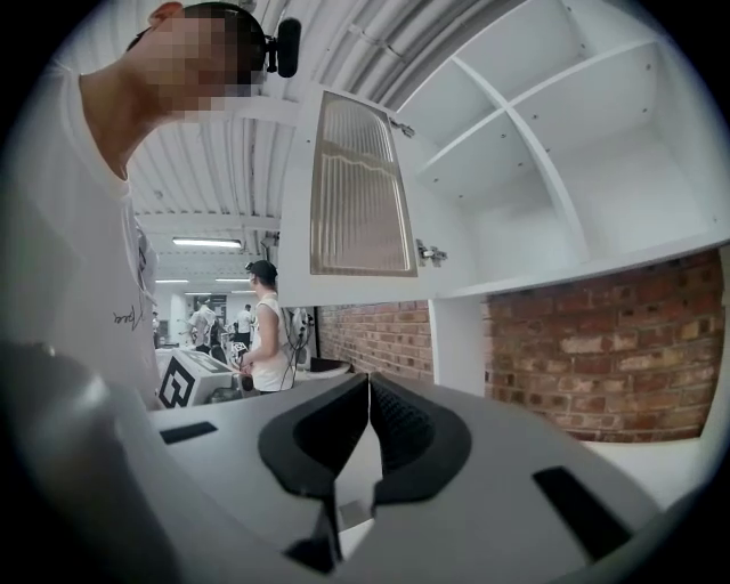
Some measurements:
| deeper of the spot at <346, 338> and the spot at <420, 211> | spot at <346, 338> |
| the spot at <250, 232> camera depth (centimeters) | 290 |
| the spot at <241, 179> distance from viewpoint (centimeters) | 165 |
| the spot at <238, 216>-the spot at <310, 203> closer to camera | spot at <310, 203> |
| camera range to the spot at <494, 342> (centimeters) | 50 |
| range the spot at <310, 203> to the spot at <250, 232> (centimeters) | 359 |
